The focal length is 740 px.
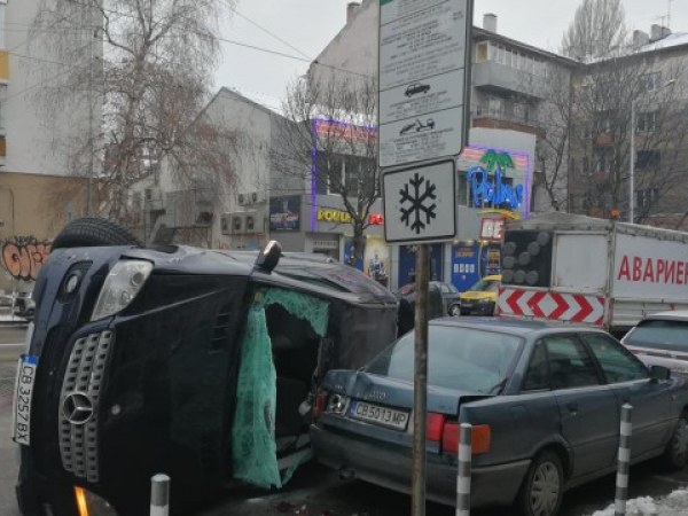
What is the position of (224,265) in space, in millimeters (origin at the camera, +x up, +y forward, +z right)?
(-46, 4526, -734)

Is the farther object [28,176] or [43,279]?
[28,176]

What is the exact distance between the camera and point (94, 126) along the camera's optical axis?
23663mm

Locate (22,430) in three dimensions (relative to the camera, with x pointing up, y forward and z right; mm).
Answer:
(-960, 4061, -1788)

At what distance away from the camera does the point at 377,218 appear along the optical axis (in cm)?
3200

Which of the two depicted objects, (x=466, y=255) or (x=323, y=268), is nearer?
(x=323, y=268)

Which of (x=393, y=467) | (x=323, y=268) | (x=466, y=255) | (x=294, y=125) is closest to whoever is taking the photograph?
(x=393, y=467)

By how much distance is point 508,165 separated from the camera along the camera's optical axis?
124ft

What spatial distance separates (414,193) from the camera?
3772 mm

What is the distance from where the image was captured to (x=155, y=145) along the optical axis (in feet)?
75.9

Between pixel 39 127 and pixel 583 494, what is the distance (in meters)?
27.4

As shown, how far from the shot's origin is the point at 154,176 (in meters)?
25.1

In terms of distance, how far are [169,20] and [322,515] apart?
21.1m

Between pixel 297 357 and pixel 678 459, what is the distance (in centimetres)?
388

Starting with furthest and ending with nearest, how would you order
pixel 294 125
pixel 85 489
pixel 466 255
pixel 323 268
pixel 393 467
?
pixel 466 255 > pixel 294 125 > pixel 323 268 > pixel 393 467 > pixel 85 489

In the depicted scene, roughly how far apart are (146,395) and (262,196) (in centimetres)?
2811

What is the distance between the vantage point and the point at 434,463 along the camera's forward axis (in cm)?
471

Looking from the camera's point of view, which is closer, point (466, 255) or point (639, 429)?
point (639, 429)

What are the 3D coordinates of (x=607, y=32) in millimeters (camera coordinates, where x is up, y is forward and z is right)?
(8992, 30189, 10485)

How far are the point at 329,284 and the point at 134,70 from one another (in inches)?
757

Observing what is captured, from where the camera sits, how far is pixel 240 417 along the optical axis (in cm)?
458

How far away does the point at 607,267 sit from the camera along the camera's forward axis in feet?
39.3

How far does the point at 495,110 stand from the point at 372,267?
627 inches
